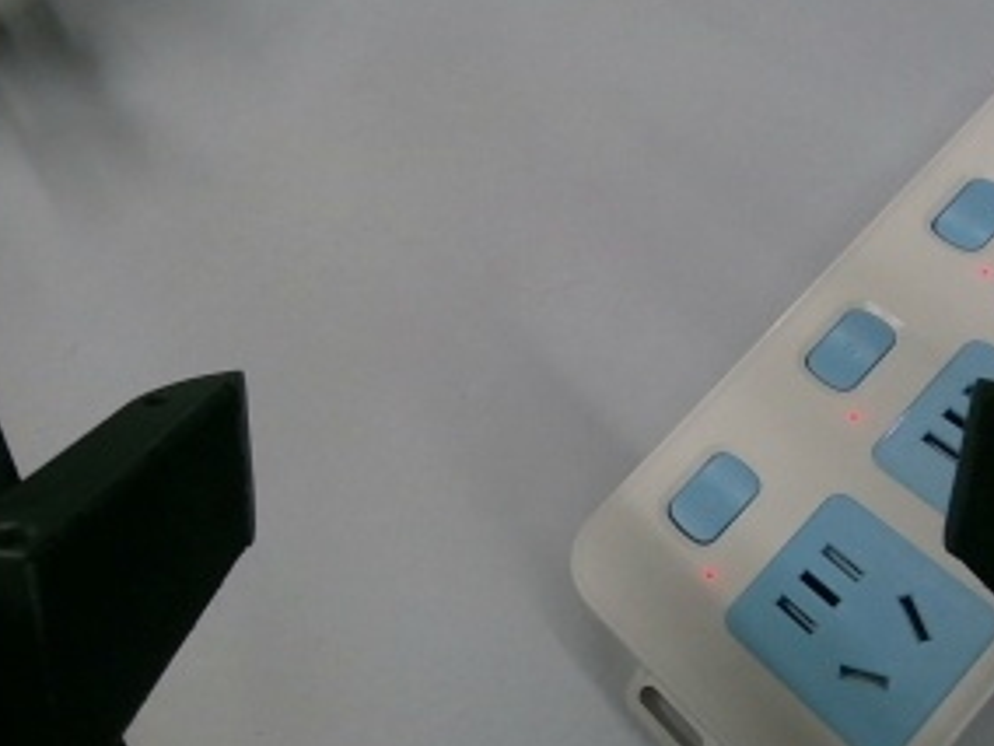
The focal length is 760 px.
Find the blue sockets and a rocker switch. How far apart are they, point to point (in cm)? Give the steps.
Blue sockets: pixel (862, 618), depth ≈ 13.2 cm
Rocker switch: pixel (715, 495), depth ≈ 14.8 cm
Gap across the image ≈ 2.8 cm
Depth gap = 14.8 − 13.2 = 1.6 cm
Total distance = √(gap across the image² + depth gap²) = √(2.8² + 1.6²) = 3.2 cm
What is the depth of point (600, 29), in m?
0.251
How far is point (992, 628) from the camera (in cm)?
12.6
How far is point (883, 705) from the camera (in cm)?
12.6
